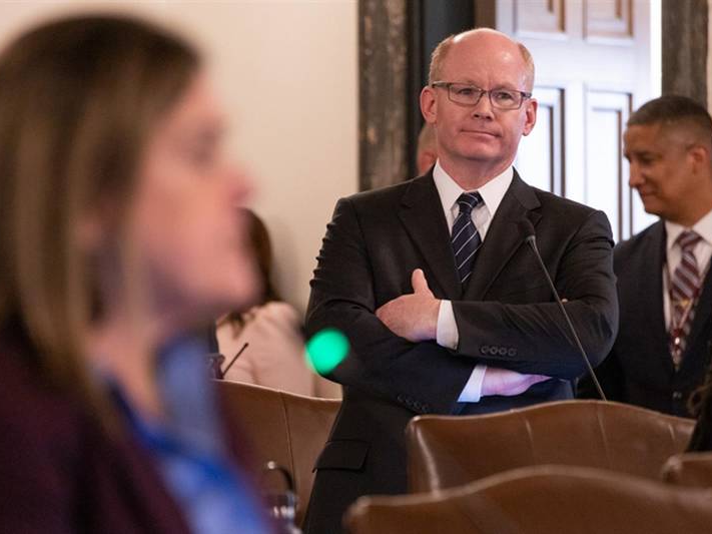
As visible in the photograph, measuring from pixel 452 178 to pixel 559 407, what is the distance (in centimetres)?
143

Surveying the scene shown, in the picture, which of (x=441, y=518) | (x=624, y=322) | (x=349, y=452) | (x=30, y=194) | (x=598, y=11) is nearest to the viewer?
(x=30, y=194)

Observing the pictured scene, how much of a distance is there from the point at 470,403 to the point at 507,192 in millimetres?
585

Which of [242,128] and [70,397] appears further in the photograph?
[242,128]

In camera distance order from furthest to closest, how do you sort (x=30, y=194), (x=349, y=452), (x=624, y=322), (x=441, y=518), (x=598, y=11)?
(x=598, y=11) > (x=624, y=322) > (x=349, y=452) > (x=441, y=518) > (x=30, y=194)

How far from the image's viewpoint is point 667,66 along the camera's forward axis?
11873mm

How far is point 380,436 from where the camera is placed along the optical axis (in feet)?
22.2

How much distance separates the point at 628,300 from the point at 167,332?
7055 millimetres

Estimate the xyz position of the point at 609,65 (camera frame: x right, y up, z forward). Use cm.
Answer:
(102, 81, 1195)

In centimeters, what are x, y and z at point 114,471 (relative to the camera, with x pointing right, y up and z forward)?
(-17, -15, 212)

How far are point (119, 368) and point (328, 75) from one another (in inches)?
404

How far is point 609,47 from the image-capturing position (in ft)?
39.2

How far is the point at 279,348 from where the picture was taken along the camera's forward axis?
10960mm

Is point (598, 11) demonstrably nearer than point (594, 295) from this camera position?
No

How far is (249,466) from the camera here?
8.44ft

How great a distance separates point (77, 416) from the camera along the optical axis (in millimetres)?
2103

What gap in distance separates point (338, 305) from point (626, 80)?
16.9 ft

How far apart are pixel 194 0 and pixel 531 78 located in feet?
17.0

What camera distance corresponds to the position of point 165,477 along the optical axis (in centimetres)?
222

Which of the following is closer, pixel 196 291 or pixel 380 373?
pixel 196 291

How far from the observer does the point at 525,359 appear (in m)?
6.79

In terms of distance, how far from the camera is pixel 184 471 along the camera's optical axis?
2.27 metres

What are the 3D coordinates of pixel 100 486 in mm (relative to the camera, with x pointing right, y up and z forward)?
(-181, -155, 2105)
